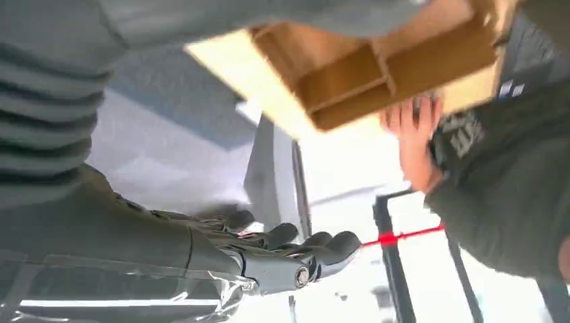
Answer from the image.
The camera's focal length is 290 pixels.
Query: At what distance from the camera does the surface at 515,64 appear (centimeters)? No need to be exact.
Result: 47
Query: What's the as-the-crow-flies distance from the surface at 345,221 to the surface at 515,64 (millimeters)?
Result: 3466
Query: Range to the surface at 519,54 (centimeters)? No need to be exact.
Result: 45
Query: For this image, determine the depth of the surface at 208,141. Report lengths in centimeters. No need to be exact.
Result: 218
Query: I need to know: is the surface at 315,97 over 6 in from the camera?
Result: yes
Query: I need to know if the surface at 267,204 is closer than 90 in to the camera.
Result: yes
